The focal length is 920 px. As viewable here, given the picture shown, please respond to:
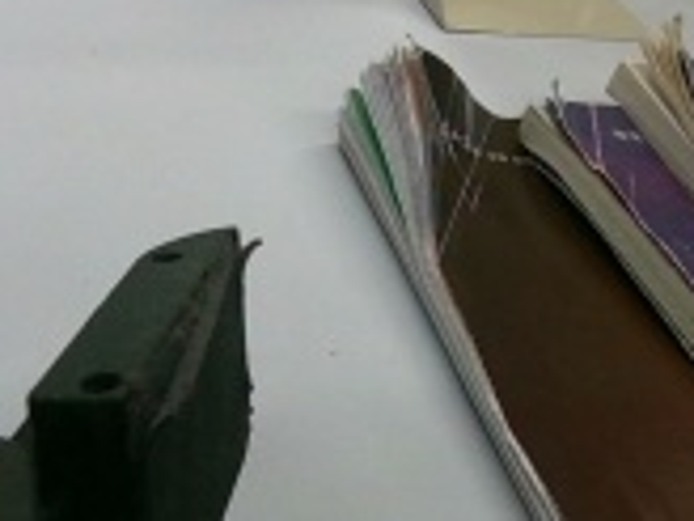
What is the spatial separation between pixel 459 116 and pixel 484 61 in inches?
2.70

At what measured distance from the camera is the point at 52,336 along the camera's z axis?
16.4 cm

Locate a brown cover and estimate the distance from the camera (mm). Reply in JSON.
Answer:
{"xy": [603, 434], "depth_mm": 159}

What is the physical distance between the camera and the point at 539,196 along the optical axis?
213mm

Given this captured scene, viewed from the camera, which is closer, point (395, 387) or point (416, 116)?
point (395, 387)

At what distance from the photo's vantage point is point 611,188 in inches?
7.92

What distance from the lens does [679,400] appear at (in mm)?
170

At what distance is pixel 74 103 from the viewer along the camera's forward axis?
0.721ft

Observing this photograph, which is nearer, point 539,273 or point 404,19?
point 539,273

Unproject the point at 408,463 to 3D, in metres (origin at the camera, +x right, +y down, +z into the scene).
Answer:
(0.011, 0.034, 0.156)

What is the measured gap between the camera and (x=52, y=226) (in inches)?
7.31

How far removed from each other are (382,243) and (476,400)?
49mm

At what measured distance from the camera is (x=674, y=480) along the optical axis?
0.506ft

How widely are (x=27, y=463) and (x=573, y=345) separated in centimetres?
12.6

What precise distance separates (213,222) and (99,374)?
125mm

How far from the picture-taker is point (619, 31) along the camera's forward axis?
0.313m

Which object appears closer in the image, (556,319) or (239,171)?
(556,319)

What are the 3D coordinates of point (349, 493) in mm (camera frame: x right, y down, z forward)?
(1, 37, 149)
